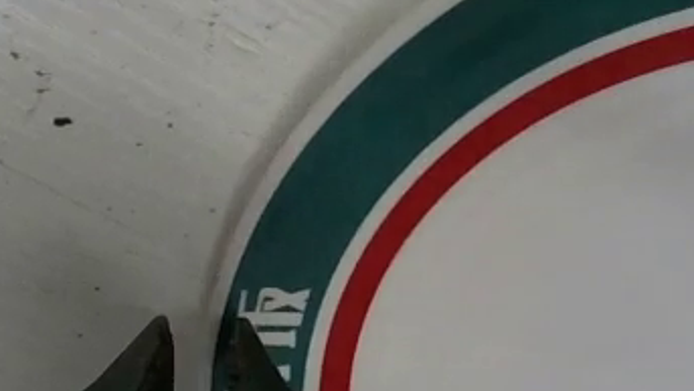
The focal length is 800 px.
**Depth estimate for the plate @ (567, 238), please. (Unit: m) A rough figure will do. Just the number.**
0.15

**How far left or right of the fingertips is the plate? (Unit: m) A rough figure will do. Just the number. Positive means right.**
0.07

